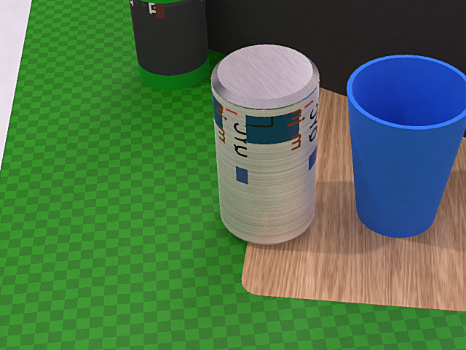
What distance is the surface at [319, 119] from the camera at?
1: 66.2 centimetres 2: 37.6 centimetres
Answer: 1
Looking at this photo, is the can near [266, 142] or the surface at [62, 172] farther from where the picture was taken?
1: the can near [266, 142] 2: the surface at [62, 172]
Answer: 2
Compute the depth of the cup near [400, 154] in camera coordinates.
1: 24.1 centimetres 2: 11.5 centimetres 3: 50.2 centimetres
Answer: 3
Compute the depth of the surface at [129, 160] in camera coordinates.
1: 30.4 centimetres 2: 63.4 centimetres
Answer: 2
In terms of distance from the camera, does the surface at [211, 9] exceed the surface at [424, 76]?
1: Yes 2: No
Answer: 1
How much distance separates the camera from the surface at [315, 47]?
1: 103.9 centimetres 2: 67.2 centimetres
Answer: 2
